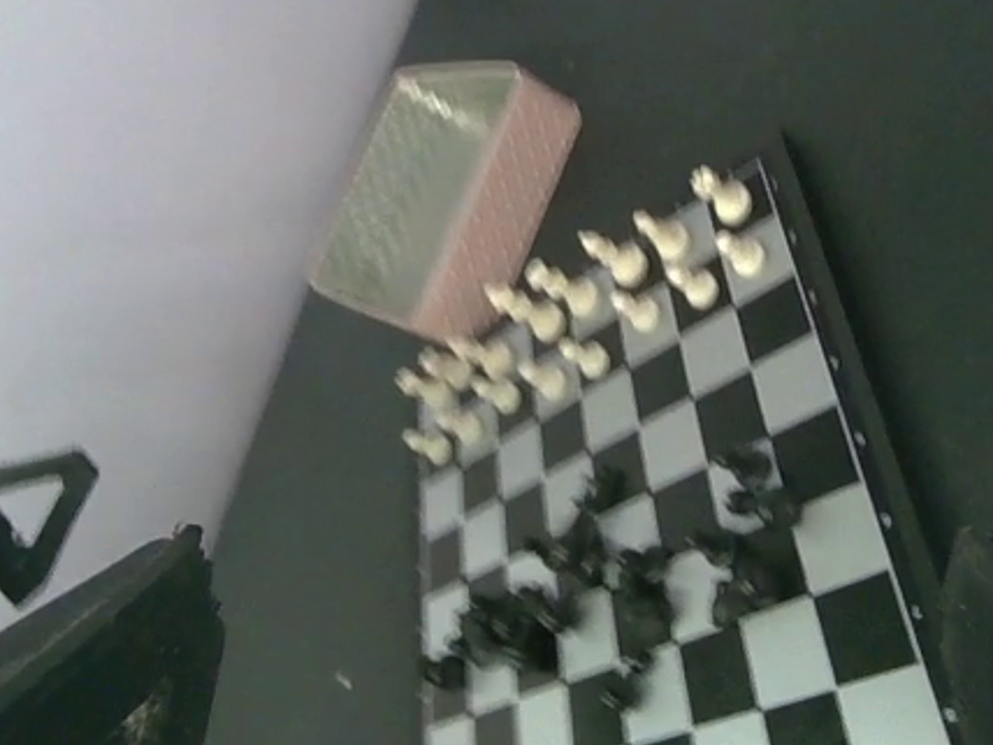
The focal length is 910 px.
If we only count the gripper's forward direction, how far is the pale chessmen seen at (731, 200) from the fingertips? approximately 0.320 m
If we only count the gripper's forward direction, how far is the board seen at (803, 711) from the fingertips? approximately 0.144 m
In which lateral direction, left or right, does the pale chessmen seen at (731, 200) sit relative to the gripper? right
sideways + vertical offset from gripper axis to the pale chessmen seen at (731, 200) 0.073 m right; 0.084 m down
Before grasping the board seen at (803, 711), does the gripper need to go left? nope
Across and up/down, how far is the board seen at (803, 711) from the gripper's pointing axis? 0.081 m right; 0.204 m down
